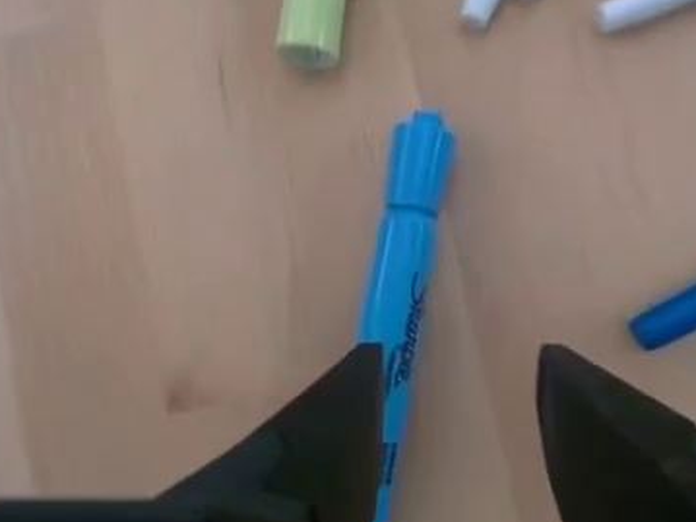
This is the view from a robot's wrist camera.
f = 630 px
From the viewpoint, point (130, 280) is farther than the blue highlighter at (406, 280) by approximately 2.9 cm.
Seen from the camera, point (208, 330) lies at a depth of 19.3 cm.
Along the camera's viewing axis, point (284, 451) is 6.7 cm out.
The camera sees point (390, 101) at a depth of 18.8 cm.
